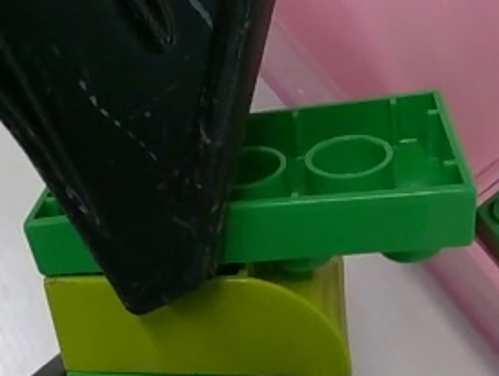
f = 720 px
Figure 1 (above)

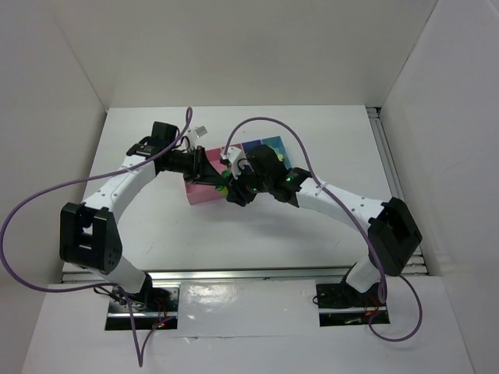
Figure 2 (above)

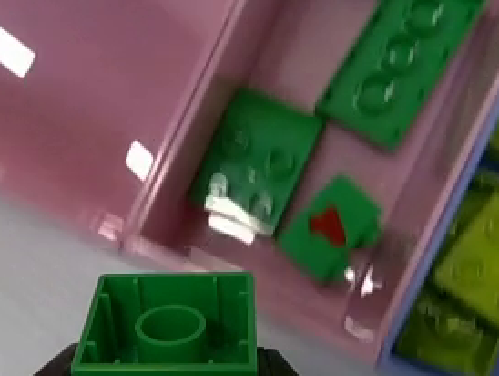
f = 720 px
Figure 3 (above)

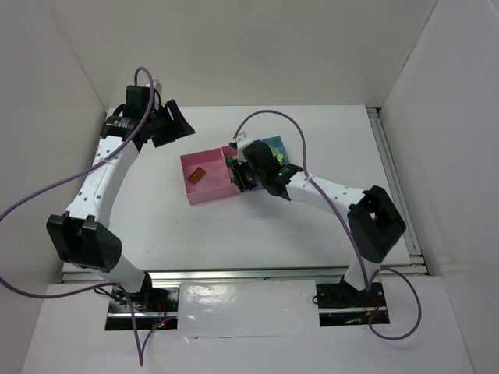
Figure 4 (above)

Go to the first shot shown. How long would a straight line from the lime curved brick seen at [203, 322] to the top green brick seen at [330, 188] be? 2.8cm
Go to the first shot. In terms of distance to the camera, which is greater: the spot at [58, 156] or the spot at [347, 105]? the spot at [347, 105]
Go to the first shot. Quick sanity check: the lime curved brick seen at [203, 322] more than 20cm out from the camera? no
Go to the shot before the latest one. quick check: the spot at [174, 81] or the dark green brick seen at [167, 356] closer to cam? the dark green brick seen at [167, 356]
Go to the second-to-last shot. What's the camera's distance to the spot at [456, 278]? 21.6cm
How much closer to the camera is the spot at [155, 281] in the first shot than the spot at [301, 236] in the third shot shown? 13.3cm
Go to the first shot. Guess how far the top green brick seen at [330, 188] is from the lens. 10.2cm
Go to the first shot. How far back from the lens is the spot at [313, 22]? 31.4cm
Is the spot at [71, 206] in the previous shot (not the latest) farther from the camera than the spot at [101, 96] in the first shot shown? yes
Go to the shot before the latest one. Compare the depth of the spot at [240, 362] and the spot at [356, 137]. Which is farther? the spot at [356, 137]
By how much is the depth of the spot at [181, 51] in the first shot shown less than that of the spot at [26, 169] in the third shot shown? 17.7cm
